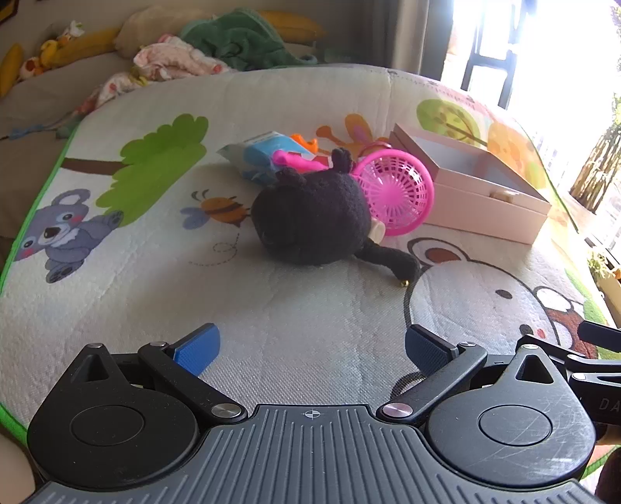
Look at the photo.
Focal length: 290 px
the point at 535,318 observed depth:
21.6 cm
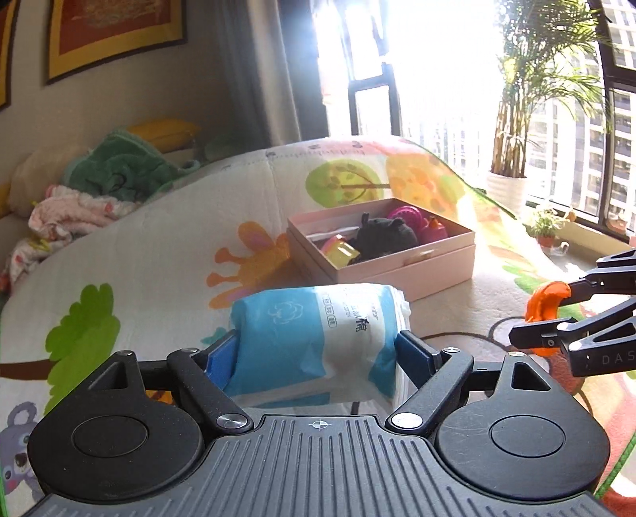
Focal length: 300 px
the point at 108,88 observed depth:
86.5 cm
